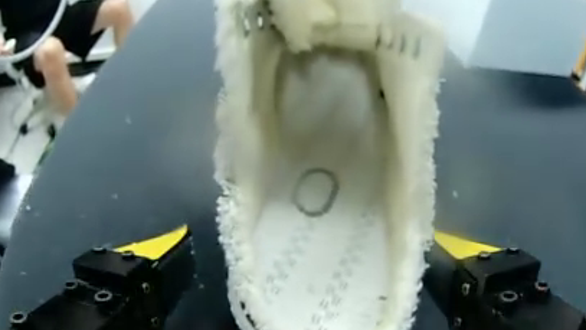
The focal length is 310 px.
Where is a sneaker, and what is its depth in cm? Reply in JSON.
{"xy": [323, 206], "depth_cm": 14.7}
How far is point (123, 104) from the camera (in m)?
0.208
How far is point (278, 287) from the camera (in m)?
0.110
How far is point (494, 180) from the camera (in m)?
0.185
